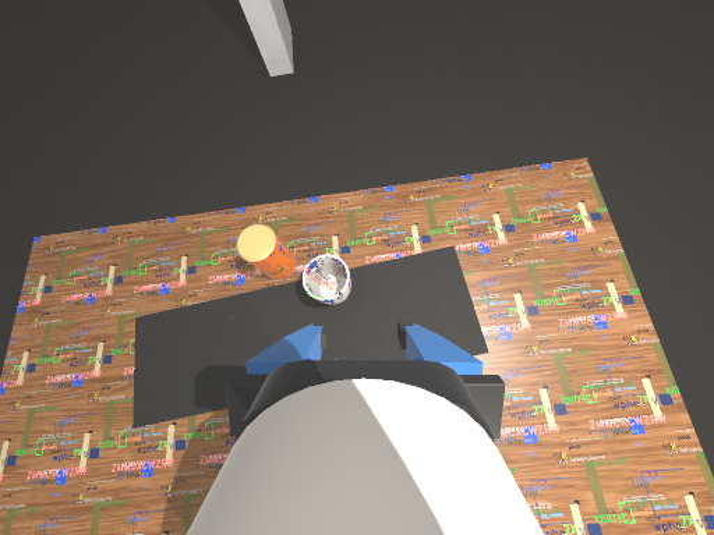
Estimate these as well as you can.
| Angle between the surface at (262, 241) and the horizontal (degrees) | 0° |
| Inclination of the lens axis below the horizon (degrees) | 72° |
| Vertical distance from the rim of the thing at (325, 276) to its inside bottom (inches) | 3.1 inches |
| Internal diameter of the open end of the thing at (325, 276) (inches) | 2.8 inches |
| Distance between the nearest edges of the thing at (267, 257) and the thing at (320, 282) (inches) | 1.9 inches |
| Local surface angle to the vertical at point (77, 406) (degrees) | 90° |
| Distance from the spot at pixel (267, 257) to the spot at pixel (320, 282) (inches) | 4.9 inches |
